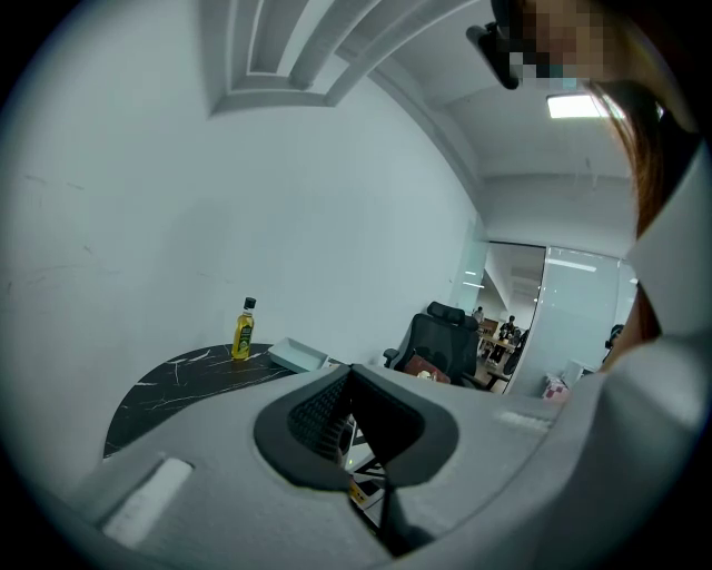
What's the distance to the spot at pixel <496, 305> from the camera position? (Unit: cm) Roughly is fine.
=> 411
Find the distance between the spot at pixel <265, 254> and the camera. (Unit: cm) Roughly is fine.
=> 75
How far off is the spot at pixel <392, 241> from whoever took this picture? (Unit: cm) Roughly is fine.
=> 116
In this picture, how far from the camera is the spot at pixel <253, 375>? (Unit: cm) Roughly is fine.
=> 43
